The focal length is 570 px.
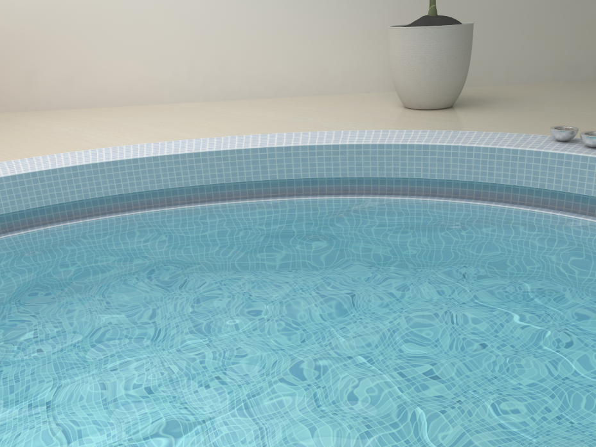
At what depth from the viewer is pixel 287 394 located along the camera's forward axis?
67.9 inches

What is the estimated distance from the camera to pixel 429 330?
2.01 meters

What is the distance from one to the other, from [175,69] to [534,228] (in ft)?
12.6

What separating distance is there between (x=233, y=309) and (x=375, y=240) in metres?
0.88

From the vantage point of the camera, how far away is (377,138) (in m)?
3.35

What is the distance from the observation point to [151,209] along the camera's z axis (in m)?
3.37

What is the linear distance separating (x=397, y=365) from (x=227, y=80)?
4233 millimetres

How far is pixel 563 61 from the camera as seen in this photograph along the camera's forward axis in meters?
5.50

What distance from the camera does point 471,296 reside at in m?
2.23

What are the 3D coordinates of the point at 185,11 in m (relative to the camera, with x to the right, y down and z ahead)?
(-1.05, -1.97, 5.28)

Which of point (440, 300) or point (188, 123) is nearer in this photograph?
point (440, 300)

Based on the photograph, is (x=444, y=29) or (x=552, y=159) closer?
(x=552, y=159)

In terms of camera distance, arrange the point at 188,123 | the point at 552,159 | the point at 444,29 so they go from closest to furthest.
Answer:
the point at 552,159 → the point at 444,29 → the point at 188,123

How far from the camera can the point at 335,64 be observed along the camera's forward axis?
547cm

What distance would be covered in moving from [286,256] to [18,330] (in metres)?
1.15

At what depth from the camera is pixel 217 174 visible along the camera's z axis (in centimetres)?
335

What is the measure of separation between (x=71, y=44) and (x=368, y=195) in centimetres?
356

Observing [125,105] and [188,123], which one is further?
[125,105]

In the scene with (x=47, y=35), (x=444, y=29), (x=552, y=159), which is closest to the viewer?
(x=552, y=159)

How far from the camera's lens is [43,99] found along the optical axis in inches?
218

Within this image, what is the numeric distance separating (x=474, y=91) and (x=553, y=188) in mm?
2615

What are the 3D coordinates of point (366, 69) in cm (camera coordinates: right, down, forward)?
(67, -149, 549)

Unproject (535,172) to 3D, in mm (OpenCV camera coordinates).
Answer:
(1241, -269, 2972)
